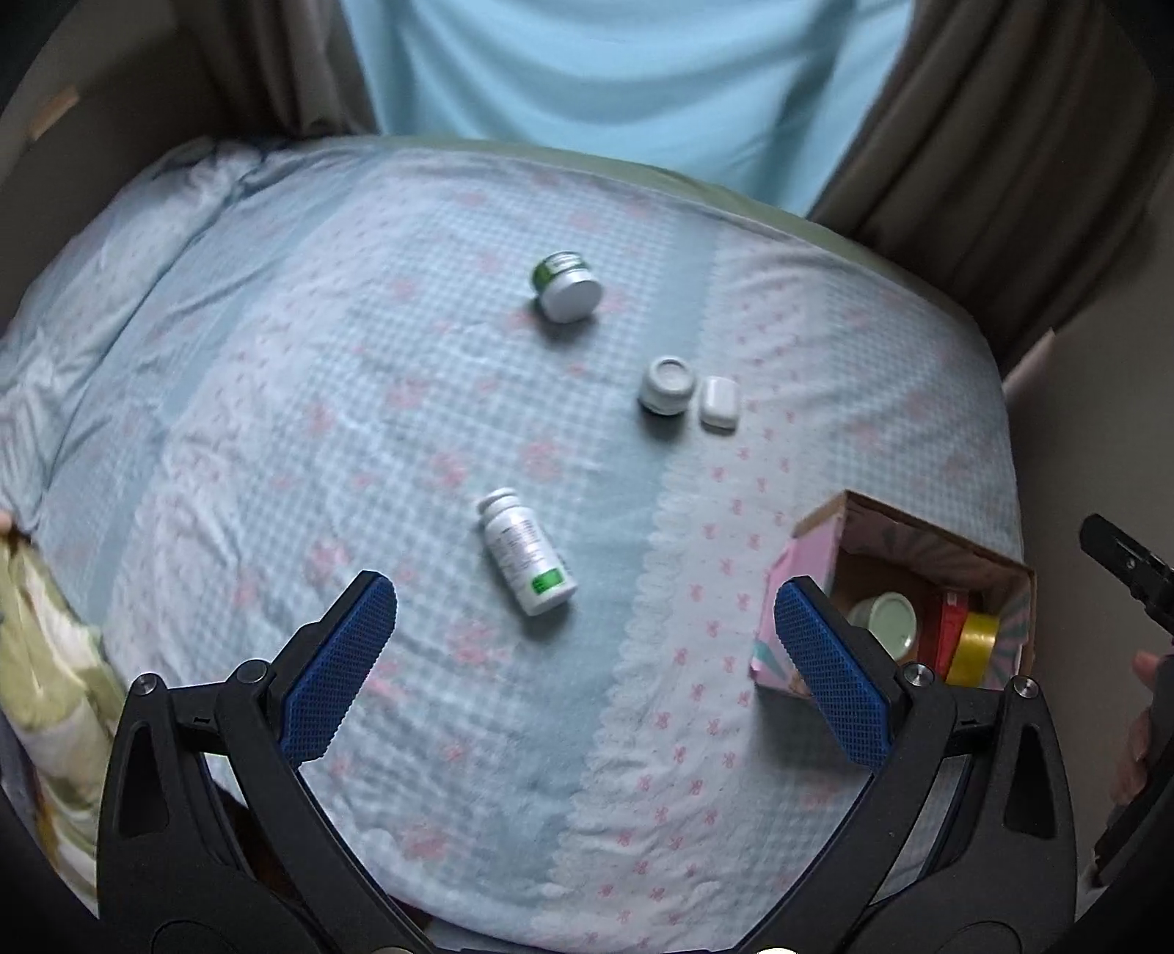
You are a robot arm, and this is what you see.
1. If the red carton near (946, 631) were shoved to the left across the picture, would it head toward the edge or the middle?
the middle
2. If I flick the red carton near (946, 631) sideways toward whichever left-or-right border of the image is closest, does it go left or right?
right
